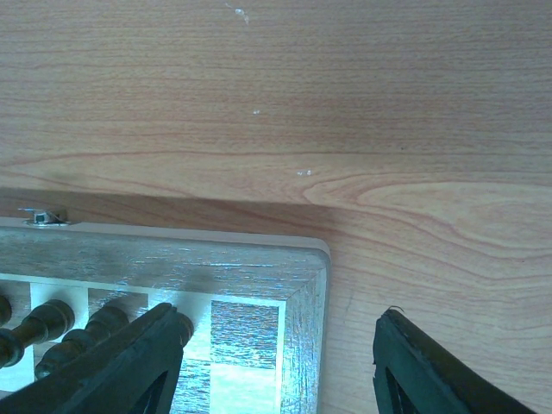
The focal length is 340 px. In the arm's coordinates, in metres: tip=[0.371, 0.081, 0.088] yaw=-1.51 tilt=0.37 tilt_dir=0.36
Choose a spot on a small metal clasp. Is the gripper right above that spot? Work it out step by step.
Small metal clasp: pixel (43, 216)
Where the gripper would land: (294, 272)
Error right in the image ≈ -0.129 m
Error up in the image ≈ 0.020 m
Image right, in the arm's axes = (cos(yaw), sin(yaw)) = (cos(-1.51), sin(-1.51)) = (0.061, -0.998)
Image up, in the arm's axes = (-sin(yaw), cos(yaw)) = (0.998, 0.061)
Move = error right × image right + error up × image up = -0.129 × (0.061, -0.998) + 0.020 × (0.998, 0.061) = (0.012, 0.130) m
New position = tip + move = (0.371, 0.081) + (0.012, 0.130) = (0.383, 0.211) m
Length of the move = √(0.012² + 0.130²) = 0.131 m
Lined up (within 0.02 m)? 0.131 ≥ 0.02, so no
